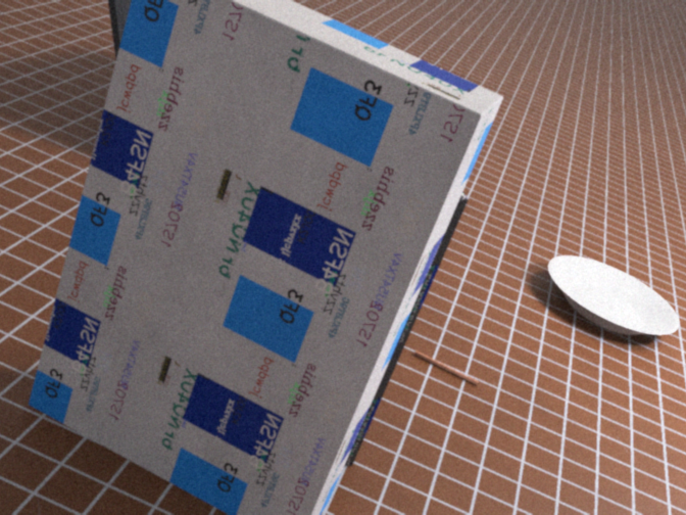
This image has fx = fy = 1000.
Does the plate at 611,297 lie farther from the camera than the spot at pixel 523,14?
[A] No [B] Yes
A
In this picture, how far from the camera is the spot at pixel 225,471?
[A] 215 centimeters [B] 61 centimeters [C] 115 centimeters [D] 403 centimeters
B
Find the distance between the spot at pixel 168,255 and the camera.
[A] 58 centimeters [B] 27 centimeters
A
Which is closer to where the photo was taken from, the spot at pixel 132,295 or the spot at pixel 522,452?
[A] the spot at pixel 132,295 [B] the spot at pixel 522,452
A
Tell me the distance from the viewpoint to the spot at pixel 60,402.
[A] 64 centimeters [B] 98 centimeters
A
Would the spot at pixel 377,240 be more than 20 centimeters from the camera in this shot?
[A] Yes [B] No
A
